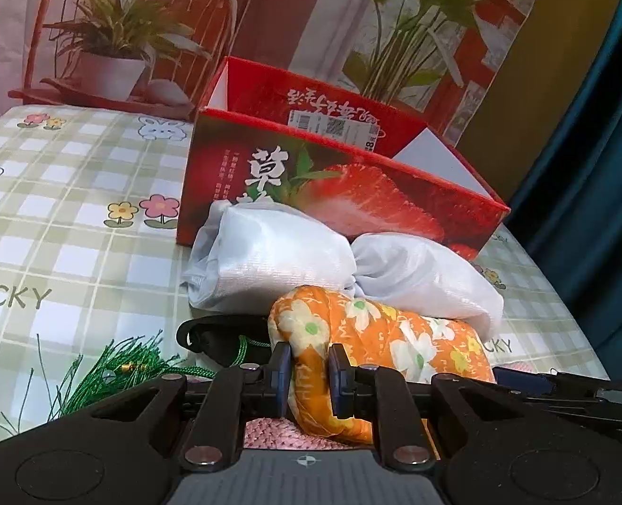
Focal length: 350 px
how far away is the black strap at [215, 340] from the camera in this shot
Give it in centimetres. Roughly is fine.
22 centimeters.
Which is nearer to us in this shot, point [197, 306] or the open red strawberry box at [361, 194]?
Point [197, 306].
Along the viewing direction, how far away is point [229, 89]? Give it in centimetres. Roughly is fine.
43 centimeters.
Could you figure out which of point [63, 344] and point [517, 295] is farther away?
Point [517, 295].
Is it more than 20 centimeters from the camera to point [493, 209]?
Yes.
